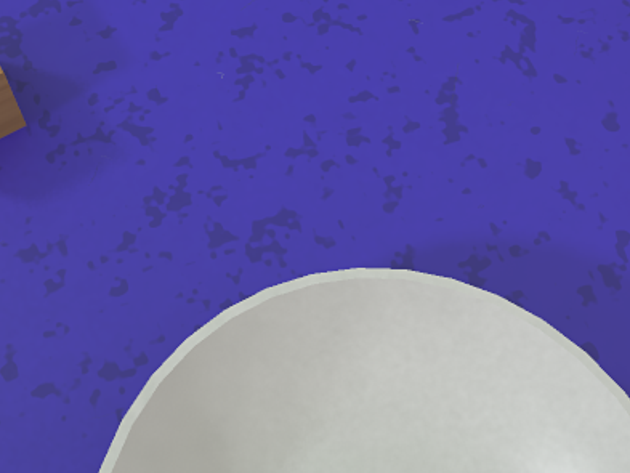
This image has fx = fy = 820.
Query: How far from the camera would you say the spot at (249, 382) is? Answer in a sentence.
Result: The spot at (249, 382) appears at a camera distance of 24.0 centimeters.
Query: What's the depth of the spot at (72, 345) in this frame? Answer in a sentence.
Result: Seen from the camera, the spot at (72, 345) lies at a depth of 25.6 centimeters.
Query: How far is the spot at (268, 4) from where the picture was taken? Answer in a sentence.
Result: The distance from the camera to the spot at (268, 4) is 31.5 centimeters.
